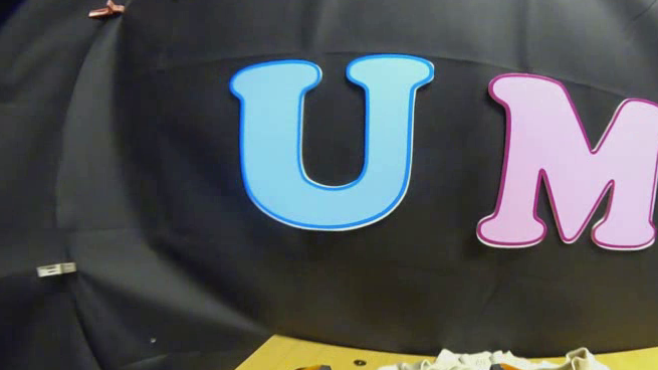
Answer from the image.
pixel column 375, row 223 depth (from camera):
50.0 centimeters
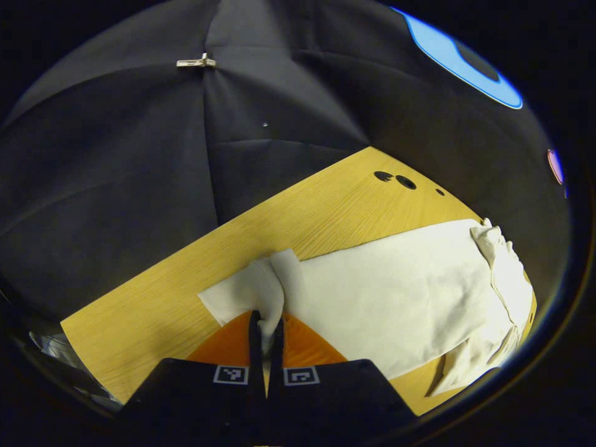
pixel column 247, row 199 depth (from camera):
63.5 centimeters
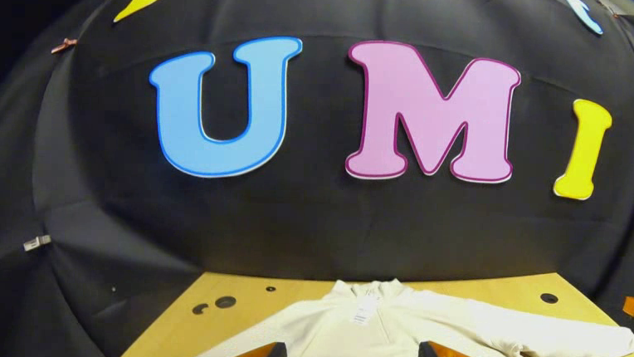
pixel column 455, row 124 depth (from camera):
45.4 centimeters
